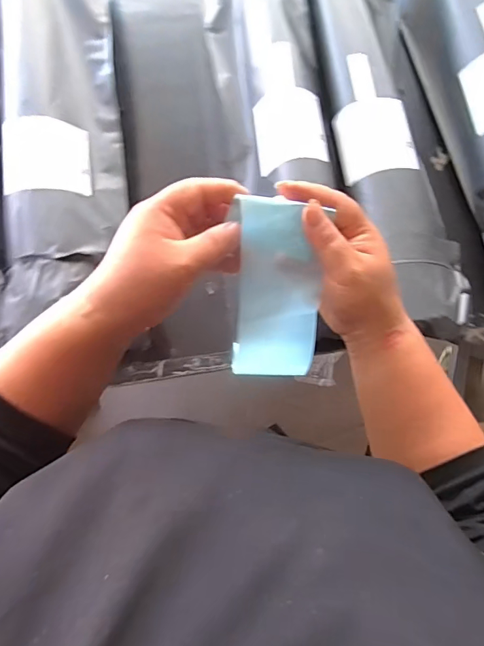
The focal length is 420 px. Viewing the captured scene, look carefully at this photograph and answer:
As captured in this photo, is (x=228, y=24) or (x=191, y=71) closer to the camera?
(x=228, y=24)

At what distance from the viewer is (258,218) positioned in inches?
12.40

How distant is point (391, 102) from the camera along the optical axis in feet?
1.74

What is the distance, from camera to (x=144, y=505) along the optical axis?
233 mm

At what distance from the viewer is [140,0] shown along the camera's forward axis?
2.446 ft

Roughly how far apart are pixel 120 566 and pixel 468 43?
73.0cm

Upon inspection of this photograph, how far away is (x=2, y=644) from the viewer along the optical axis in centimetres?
16.2

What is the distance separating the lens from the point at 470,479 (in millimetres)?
305

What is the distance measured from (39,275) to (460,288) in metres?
0.49

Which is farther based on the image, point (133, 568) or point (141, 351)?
point (141, 351)

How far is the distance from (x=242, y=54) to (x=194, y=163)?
0.540 feet

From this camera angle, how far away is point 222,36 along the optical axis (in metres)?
0.63

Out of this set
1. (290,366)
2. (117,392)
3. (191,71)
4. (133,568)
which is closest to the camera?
(133,568)

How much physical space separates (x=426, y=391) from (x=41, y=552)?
268 millimetres

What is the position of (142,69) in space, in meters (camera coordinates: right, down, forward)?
(-0.162, -0.423, 0.733)

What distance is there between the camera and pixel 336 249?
11.99 inches

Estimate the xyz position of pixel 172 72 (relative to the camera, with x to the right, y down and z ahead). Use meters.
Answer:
(-0.108, -0.407, 0.711)

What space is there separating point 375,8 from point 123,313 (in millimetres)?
584

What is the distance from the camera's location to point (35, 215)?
21.10 inches

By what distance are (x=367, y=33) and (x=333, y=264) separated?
0.44 m

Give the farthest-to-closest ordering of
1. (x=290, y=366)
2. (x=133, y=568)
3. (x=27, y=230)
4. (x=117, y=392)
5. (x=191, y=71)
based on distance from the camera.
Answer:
(x=117, y=392), (x=191, y=71), (x=27, y=230), (x=290, y=366), (x=133, y=568)

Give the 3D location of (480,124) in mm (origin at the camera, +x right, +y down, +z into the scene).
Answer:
(326, -270, 548)
